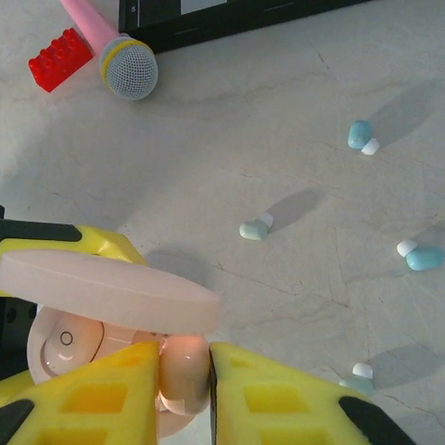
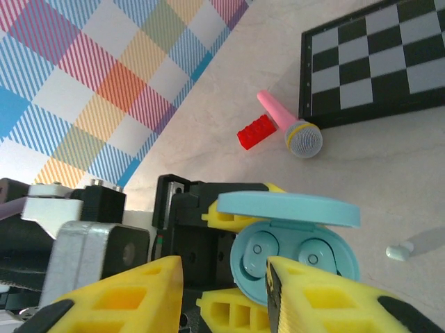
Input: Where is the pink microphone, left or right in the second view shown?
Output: Right
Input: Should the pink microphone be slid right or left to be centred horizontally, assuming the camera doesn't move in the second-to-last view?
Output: Right
